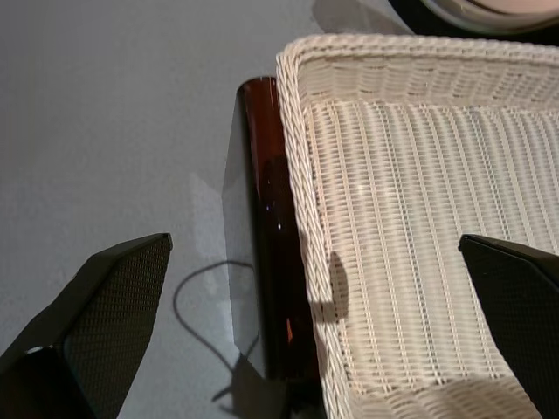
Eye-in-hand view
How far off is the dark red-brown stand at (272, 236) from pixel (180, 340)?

They're about 41.0 centimeters apart.

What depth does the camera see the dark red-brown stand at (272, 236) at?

The dark red-brown stand at (272, 236) sits about 29.8 centimeters away.

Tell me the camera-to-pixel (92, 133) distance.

Roughly 70.4 centimeters.

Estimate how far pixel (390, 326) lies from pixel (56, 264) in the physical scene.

My estimate is 62.1 centimeters.

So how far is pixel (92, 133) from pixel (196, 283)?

Around 38.4 centimeters.

